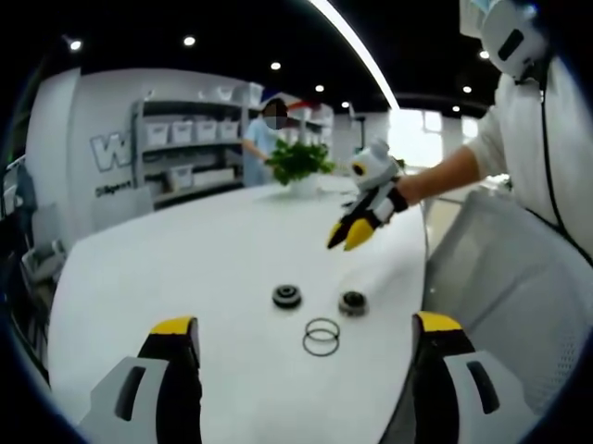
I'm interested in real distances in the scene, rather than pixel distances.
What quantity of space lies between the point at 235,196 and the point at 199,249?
732 millimetres

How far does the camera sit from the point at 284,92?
11.579ft

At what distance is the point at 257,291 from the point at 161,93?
3.172 metres

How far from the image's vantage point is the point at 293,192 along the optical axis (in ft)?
3.362

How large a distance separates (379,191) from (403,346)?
9.13 inches

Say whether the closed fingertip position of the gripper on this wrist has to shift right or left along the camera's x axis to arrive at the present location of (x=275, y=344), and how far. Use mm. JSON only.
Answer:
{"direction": "left", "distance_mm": 35}

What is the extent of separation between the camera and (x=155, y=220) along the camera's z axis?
28.22 inches

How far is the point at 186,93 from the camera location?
2.096 m

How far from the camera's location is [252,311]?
263mm

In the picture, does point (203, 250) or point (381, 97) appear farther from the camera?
point (381, 97)

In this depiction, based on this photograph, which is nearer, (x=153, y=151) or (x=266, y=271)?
(x=266, y=271)

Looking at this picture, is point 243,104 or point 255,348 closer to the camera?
point 255,348

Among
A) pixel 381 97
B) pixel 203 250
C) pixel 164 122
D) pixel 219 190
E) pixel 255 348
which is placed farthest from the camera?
pixel 381 97

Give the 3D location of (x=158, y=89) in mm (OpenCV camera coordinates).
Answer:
(-2044, -1971, 1721)

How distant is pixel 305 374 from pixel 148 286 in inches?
13.05

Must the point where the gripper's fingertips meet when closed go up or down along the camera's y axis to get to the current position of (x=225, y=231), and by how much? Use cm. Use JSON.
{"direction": "up", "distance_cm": 4.4}

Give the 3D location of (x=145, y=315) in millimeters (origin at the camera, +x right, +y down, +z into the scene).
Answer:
(-252, 143, 217)

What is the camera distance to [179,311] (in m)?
0.244

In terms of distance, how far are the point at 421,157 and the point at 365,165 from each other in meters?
5.221

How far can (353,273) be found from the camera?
1.158 feet

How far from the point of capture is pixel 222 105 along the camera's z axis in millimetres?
2036

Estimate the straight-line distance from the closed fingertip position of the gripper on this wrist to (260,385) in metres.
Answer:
0.119

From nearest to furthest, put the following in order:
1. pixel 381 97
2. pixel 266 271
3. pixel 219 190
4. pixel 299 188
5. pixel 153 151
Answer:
pixel 266 271
pixel 299 188
pixel 153 151
pixel 219 190
pixel 381 97

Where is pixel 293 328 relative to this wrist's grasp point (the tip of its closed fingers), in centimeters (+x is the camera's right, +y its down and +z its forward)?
(-1.5, 7.4, 11.6)

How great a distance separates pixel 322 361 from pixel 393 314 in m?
0.127

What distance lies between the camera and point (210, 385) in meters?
0.141

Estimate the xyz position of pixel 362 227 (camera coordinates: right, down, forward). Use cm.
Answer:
(8.3, 0.0, 26.1)
